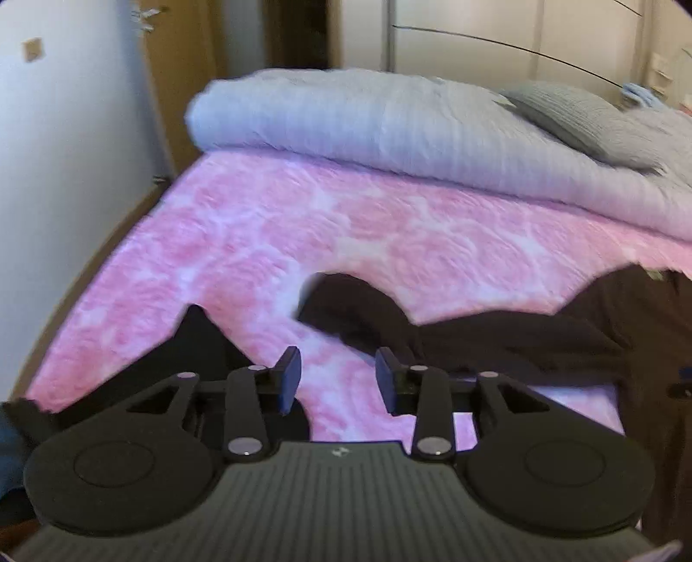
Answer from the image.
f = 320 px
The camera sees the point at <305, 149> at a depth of 60 centimetres.
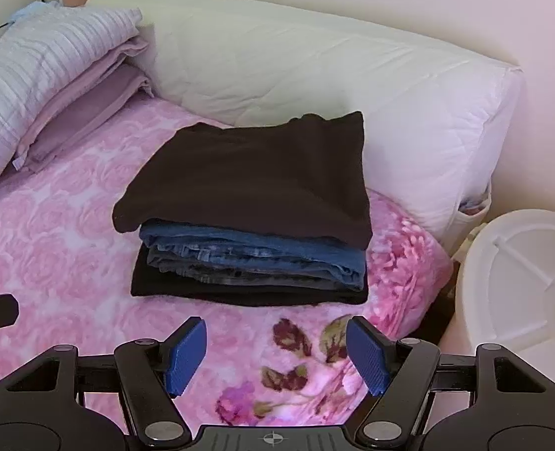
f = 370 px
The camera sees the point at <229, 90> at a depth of 86 centimetres.
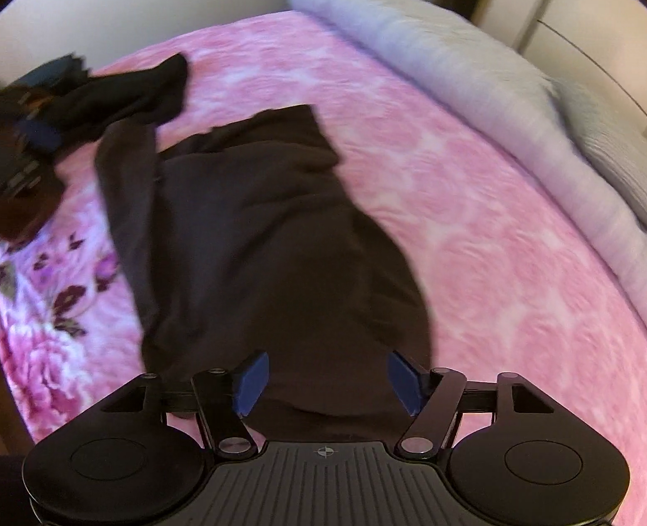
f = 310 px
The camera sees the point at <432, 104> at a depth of 54 centimetres.
